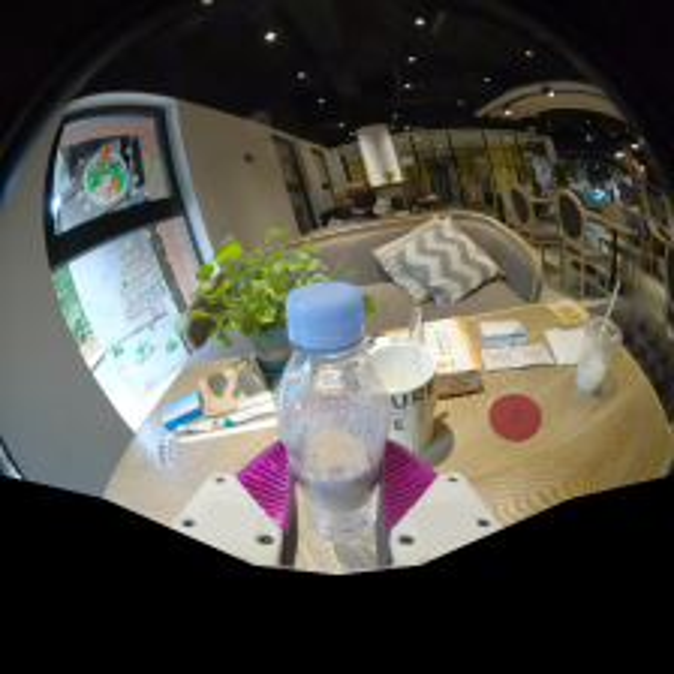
Depth check: which is nearer the camera, pixel <245, 194> or the striped pillow at pixel <440, 260>?
The striped pillow at pixel <440, 260>.
Depth check: which is nearer the camera, the light blue cap at pixel <326, 314> or the green leafy plant at pixel <254, 293>?
The light blue cap.
Depth check: which is nearer the camera, pixel <127, 353> or pixel <380, 194>?
Pixel <127, 353>.
Depth check: which is nearer the camera, pixel <431, 133> or pixel <528, 215>?
Pixel <528, 215>.
Depth check: which is nearer the camera, pixel <266, 118> or pixel <422, 290>?
Pixel <422, 290>.
What is the true 3D distance from the green leafy plant at pixel <254, 293> to pixel <266, 118>?
366 cm.
Please determine how far apart the striped pillow at pixel <440, 260> and the light blue cap at pixel <326, 314> are.
119 cm.
